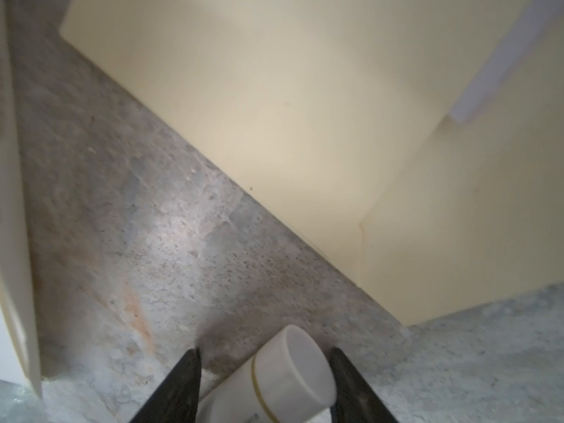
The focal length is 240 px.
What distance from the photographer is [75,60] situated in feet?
0.201

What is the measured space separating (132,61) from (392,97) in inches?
2.70

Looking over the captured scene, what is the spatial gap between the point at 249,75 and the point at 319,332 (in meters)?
0.085

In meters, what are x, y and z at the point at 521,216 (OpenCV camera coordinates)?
(0.070, 0.002, 0.077)

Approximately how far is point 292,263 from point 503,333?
0.272 feet

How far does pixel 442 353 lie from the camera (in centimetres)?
9.6

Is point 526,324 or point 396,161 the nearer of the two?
point 396,161

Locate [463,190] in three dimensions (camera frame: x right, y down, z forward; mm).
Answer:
(52, -5, 74)

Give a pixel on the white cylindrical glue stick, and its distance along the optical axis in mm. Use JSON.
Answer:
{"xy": [293, 374], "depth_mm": 69}

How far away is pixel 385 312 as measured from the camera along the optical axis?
0.293 feet

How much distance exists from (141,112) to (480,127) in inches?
3.63

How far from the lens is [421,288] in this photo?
8.6cm

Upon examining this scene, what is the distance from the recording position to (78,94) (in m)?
0.064

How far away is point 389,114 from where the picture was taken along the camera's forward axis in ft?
0.221

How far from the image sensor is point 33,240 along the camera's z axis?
7.4 cm

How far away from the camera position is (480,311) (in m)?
0.090

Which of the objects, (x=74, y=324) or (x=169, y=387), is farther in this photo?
(x=74, y=324)
